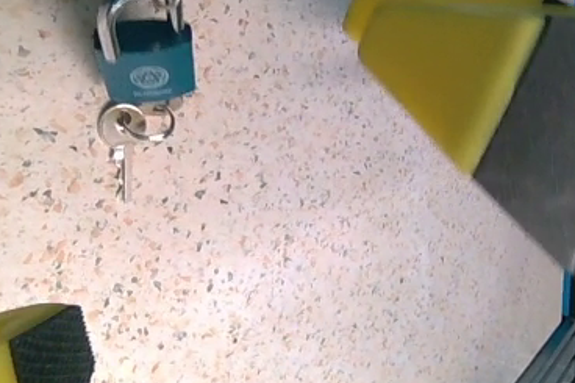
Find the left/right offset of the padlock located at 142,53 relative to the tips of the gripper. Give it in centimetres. left 6
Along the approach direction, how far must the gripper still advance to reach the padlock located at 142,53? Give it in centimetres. 8
